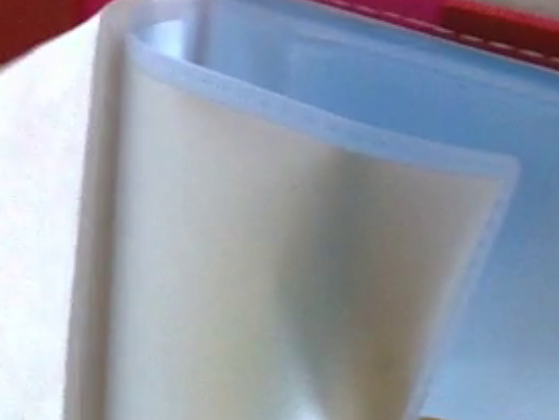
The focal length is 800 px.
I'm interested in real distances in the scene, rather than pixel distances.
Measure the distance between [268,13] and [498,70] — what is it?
0.026 metres

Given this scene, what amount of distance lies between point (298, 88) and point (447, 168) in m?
0.019

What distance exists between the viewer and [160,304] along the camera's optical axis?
0.095 meters

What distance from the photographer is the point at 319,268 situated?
9.0 cm

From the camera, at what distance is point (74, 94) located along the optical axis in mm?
90

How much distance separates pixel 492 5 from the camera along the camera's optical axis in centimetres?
8.8

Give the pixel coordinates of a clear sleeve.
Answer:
(223, 264)

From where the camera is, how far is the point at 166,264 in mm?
93

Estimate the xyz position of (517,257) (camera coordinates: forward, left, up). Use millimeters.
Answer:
(91, -25, -5)

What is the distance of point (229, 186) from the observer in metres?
0.089

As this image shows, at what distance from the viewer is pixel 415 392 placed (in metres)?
0.097

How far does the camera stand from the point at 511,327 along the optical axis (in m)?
0.094

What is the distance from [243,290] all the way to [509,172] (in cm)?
3.1

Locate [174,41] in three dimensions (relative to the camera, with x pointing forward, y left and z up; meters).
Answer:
(0.093, 0.012, 0.020)

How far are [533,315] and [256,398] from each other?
0.106ft
